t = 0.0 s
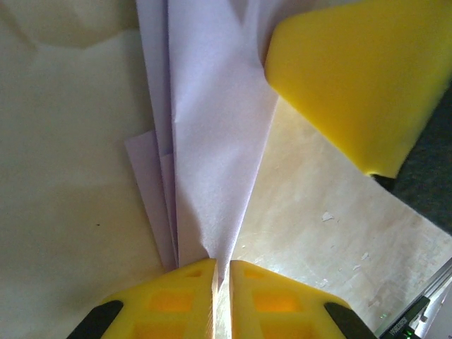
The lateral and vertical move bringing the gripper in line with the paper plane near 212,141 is 0.3cm left and 4.6cm up.
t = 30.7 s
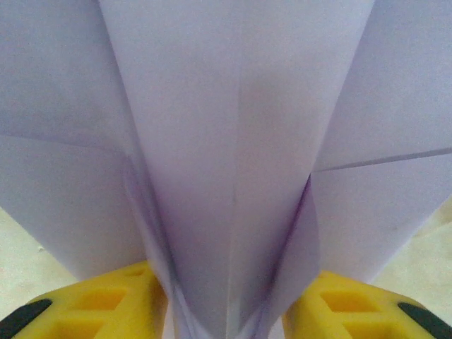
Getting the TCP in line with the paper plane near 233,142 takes 0.2cm right and 4.6cm up.
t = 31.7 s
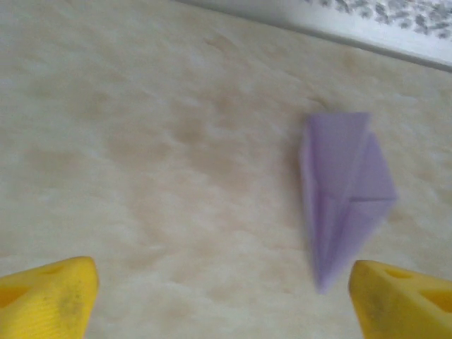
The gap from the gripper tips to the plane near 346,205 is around 26.3cm.
